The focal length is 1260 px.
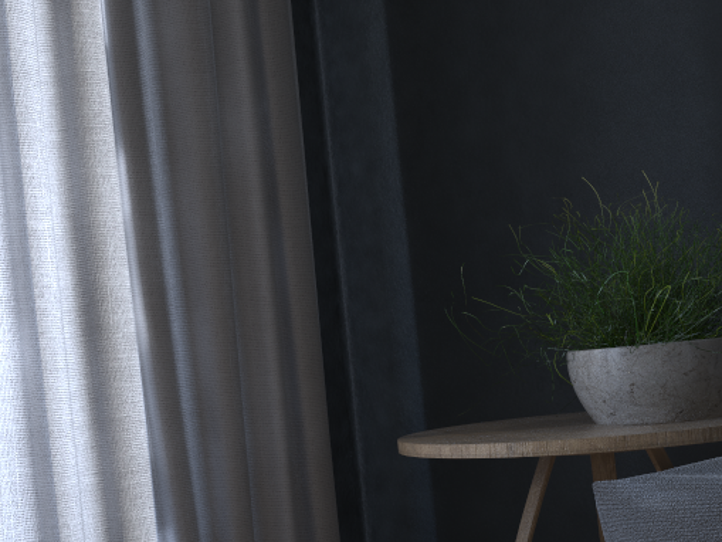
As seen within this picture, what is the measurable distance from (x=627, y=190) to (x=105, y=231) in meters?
0.92

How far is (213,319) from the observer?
7.12 feet

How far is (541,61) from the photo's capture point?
7.89 feet

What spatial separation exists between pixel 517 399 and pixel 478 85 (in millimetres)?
609

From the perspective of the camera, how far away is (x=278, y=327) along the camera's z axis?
2261 mm

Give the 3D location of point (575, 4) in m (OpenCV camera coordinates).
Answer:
(0.38, -0.47, 2.36)

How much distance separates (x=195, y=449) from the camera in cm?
216

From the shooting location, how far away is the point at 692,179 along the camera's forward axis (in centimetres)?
221

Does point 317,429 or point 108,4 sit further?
point 317,429

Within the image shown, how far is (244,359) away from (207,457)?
0.19m

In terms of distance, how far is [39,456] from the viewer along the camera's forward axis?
1.89 meters

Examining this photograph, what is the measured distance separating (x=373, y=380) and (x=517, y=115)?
634mm

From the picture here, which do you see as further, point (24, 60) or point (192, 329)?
point (192, 329)

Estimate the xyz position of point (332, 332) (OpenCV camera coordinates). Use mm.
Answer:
(-61, 133, 2703)

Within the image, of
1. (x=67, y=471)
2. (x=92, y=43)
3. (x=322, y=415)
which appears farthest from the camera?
(x=322, y=415)

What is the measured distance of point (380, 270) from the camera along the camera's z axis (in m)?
2.67

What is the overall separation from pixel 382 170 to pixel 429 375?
0.44 meters

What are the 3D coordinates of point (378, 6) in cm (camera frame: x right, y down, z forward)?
(3, -54, 266)

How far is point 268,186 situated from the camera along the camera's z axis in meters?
2.37

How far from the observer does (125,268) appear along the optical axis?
2032 mm

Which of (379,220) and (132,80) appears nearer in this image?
(132,80)

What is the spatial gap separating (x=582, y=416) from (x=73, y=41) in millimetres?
1019

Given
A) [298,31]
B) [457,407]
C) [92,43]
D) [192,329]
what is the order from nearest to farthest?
[92,43] → [192,329] → [457,407] → [298,31]
